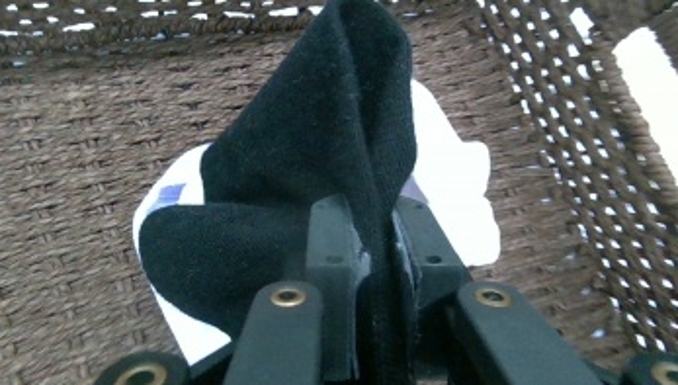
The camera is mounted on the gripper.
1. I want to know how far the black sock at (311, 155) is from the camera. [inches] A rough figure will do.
5
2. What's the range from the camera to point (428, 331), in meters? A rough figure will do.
0.08
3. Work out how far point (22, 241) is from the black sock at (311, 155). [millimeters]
148
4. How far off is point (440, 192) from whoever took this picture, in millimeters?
193
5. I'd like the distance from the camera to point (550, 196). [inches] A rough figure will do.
10
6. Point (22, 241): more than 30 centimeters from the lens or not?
Nope.
